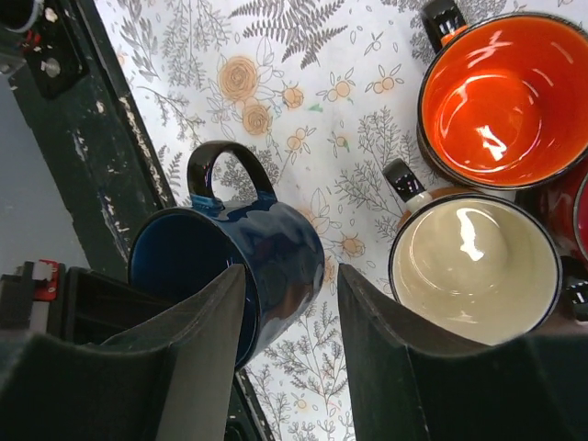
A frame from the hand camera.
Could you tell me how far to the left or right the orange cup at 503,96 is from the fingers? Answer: 146 mm right
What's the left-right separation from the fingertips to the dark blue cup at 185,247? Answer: 67 mm left
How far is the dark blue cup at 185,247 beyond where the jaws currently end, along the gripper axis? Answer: 52 mm
